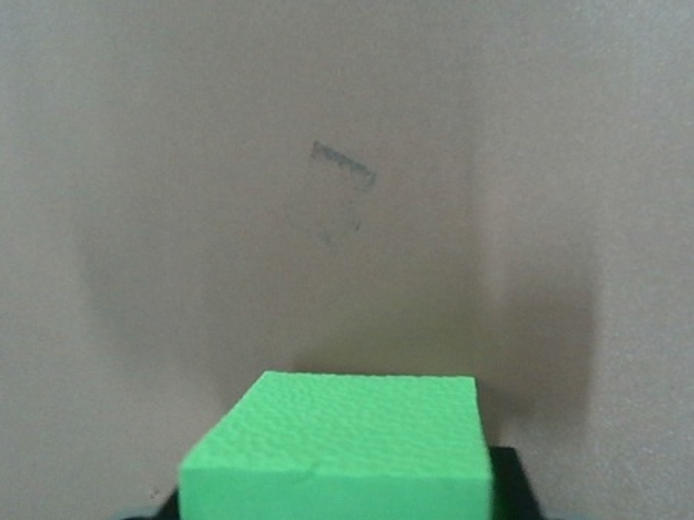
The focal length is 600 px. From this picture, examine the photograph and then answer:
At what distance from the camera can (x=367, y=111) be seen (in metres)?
0.162

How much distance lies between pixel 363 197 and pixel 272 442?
0.072 m

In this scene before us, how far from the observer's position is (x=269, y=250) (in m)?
0.174

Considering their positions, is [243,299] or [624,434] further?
[243,299]

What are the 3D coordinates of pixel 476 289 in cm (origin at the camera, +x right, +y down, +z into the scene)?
(3.5, 0.8, 15.9)

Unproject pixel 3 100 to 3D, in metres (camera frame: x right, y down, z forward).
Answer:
(-0.104, -0.049, 0.190)

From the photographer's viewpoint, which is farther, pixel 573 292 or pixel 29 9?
pixel 29 9

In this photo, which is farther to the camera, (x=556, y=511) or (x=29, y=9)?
(x=29, y=9)

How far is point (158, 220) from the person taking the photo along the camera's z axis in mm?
182

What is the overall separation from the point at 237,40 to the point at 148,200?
0.175 ft

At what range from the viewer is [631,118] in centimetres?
14.5

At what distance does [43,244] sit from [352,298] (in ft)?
0.327

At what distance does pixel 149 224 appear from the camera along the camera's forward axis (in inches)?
7.18

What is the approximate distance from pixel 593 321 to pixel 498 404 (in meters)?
0.034

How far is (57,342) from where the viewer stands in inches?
7.68

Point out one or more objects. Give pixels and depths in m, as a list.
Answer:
- green block (338, 500): 0.107 m

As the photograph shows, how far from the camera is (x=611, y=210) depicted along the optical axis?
0.148 meters

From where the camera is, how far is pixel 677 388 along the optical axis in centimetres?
14.8
